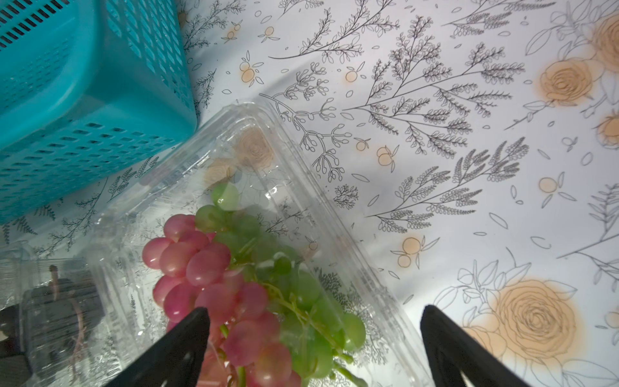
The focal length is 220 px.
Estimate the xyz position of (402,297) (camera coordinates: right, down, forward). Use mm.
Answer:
(62, 65, 148)

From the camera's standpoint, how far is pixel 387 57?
16.9cm

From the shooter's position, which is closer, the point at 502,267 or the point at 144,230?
the point at 502,267

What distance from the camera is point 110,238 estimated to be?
0.213m

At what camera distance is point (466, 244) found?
143 mm

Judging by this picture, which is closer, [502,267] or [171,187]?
[502,267]

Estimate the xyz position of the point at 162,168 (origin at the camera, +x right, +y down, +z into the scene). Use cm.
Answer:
(-14.4, -2.4, 20.8)

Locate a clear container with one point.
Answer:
[267, 133]

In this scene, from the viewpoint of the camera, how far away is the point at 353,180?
0.165 meters

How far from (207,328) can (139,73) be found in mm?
140

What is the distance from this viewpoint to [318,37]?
0.185m

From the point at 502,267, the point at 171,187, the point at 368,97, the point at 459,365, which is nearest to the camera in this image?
the point at 459,365

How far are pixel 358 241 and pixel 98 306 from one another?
249mm

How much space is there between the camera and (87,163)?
0.180 m

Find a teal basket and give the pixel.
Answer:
(83, 100)

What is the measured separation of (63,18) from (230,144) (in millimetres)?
273

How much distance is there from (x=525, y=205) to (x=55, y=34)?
1.631 ft

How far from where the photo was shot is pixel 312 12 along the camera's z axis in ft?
0.619

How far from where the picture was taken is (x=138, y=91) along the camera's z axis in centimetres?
13.2
